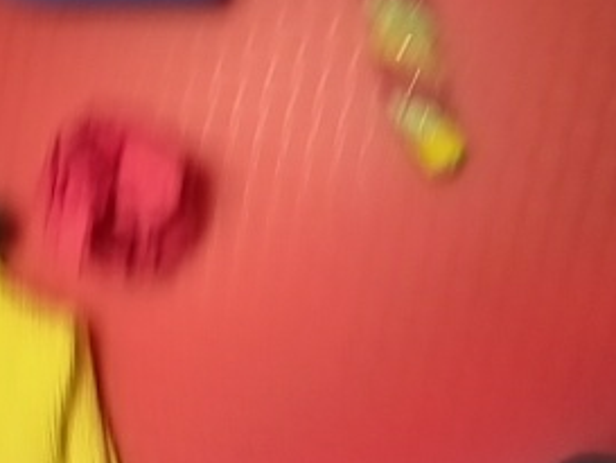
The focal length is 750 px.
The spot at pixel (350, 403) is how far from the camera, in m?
0.22m
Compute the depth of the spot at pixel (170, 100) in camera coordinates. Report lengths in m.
0.23m
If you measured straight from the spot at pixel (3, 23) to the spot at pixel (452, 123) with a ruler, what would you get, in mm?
143mm
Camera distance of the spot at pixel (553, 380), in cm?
22cm
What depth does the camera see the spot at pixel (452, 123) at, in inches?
9in
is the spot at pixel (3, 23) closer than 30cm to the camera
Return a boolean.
True
